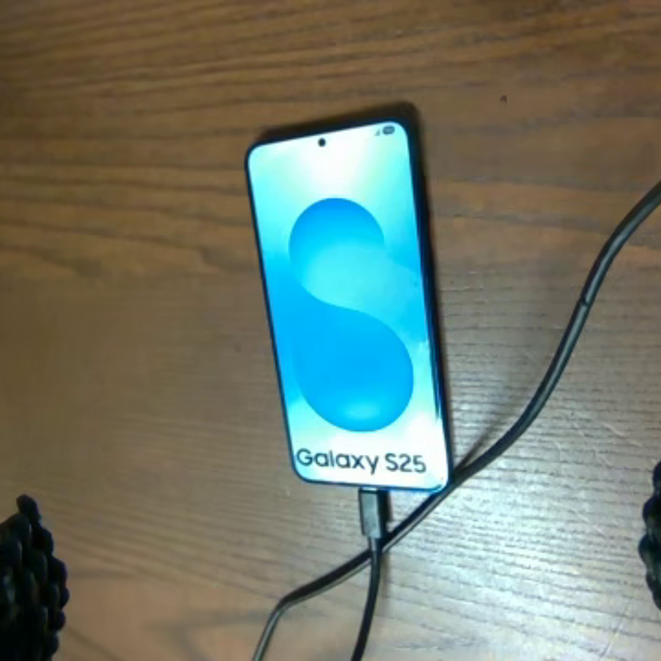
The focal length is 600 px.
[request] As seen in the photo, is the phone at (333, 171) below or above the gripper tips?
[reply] above
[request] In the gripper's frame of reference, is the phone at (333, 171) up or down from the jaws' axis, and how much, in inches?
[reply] up: 1.1 in
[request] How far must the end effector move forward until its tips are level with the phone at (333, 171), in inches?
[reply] 6.9 in
